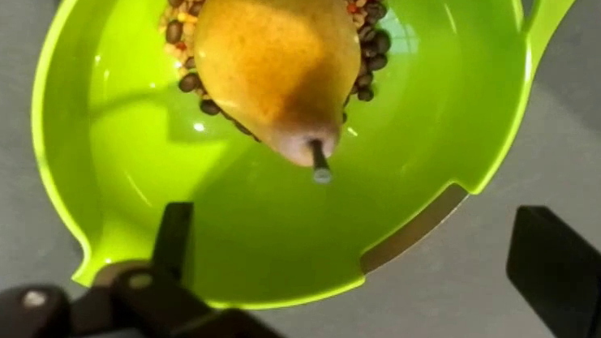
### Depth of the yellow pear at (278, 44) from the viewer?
21.7 centimeters.

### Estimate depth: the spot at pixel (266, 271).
28.4 centimeters.

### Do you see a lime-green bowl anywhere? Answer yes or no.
Yes.

